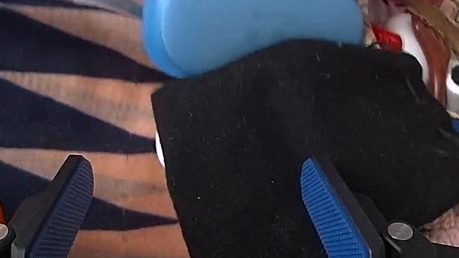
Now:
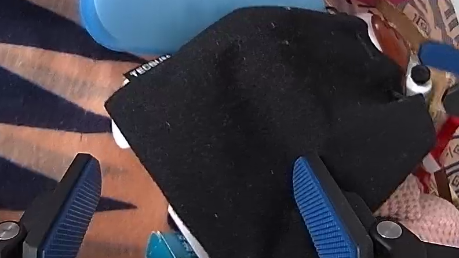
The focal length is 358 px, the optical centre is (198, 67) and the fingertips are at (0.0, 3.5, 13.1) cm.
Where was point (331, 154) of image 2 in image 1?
[370, 170]
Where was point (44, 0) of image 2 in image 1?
[83, 32]
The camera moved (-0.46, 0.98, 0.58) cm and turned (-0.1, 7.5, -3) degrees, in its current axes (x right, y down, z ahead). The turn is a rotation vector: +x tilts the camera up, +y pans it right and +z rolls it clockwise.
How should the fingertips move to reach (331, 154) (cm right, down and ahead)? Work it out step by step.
In image 1: (370, 170)
Lens distortion: too large to triangulate
Depth ~ 12.2 cm
Right of the camera ~ 4.9 cm
Down from the camera ~ 3.2 cm
Offset = (right, down, depth) - fingertips = (4.9, 3.2, 12.2) - (0.0, 3.5, 13.1) = (4.9, -0.3, -0.9) cm
Is that point where the fingertips would close? maybe
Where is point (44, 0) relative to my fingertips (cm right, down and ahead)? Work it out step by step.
In image 1: (83, 32)
Lens distortion: too large to triangulate
Depth ~ 15.3 cm
Right of the camera ~ -7.1 cm
Down from the camera ~ -3.1 cm
Offset = (right, down, depth) - fingertips = (-7.1, -3.1, 15.3) - (0.0, 3.5, 13.1) = (-7.1, -6.6, 2.2) cm
Is that point where the fingertips would close? no
